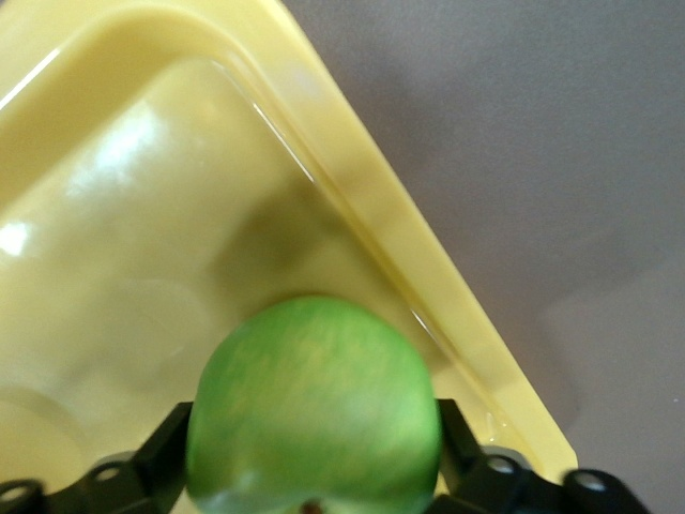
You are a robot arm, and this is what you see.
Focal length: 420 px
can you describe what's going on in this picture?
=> a robot gripper with black fingers has a green apple between its jaws, over a shiny yellow tray. the tray sits on a plain grey surface.
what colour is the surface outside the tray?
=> grey, slightly purplish
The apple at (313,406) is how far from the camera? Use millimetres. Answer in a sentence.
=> Relative to the camera, the apple at (313,406) sits at a depth of 107 mm.
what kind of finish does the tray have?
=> smooth and glossy, with bright reflections
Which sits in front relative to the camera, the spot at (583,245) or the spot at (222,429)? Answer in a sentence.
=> Of the spot at (583,245) and the spot at (222,429), nearest the camera position is the spot at (222,429).
